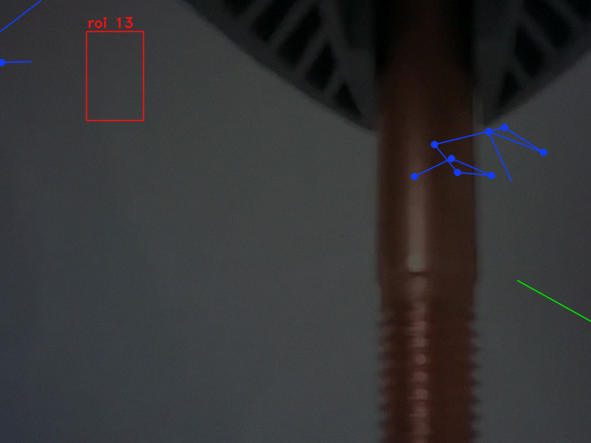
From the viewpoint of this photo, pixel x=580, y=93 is 17.3 centimeters away.
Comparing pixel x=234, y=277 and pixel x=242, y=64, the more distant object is pixel x=234, y=277.
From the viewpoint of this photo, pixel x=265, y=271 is 20.5 centimeters away.
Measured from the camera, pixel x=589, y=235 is 18.9 centimeters away.
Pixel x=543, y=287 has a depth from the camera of 19.7 centimeters.
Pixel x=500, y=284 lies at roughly 19.8 centimeters from the camera.
